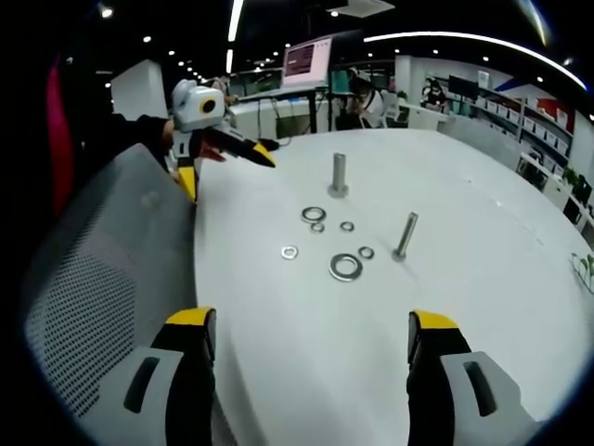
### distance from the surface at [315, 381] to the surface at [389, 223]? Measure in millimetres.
My estimate is 213 millimeters.

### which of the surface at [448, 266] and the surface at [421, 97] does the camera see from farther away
It would be the surface at [421, 97].

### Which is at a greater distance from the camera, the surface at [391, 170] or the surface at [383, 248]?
the surface at [391, 170]

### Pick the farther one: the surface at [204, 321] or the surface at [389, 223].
It would be the surface at [389, 223].

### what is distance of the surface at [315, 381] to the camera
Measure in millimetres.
The surface at [315, 381] sits about 117 millimeters away.

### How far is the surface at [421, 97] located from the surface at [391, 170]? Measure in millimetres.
It's about 4398 millimeters.

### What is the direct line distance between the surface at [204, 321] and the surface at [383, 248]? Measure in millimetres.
Close to 199 millimeters.

